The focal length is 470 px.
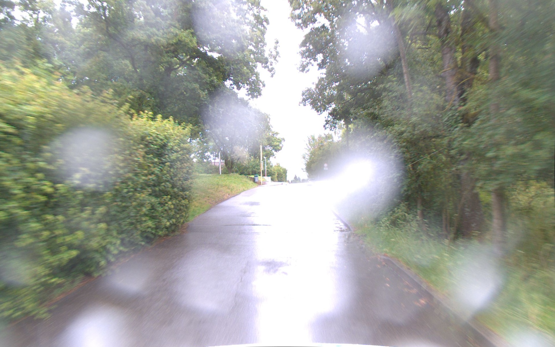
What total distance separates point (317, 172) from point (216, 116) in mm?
58088

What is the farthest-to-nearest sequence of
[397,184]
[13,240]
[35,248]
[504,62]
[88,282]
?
[397,184]
[504,62]
[88,282]
[35,248]
[13,240]

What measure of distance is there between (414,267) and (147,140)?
18.0ft

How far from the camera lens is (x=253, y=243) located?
388 inches

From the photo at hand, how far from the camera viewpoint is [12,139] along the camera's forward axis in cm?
464

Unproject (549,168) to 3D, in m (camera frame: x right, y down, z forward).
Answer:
(3.23, -0.03, 5.62)

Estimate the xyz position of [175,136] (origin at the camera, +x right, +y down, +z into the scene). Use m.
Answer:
(-2.65, -0.82, 11.66)

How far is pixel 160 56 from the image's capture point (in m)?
16.2

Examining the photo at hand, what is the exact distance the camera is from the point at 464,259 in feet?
20.4

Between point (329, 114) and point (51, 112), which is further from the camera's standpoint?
point (329, 114)

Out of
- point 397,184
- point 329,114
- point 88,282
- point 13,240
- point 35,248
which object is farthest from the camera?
point 329,114

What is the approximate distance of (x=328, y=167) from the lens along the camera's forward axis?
68801 mm

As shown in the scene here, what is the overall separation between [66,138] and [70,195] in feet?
2.09

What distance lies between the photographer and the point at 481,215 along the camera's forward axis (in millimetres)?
8952

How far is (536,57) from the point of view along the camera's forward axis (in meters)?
5.98

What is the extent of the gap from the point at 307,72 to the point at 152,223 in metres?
12.0

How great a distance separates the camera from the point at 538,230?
7.42 meters

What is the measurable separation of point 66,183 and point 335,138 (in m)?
65.0

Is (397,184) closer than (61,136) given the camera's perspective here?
No

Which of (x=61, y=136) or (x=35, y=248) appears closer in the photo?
(x=35, y=248)

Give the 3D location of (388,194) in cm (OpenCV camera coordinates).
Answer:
(250, 53, 1095)

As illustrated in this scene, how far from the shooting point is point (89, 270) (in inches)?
261

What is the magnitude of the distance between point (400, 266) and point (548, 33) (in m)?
3.77
